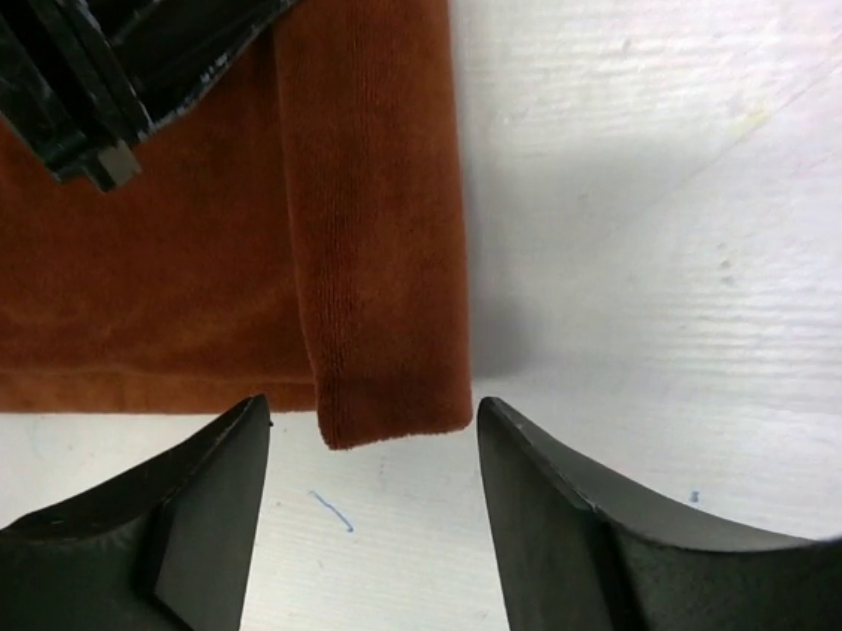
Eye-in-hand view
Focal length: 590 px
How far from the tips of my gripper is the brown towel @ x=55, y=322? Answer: 16.6 cm
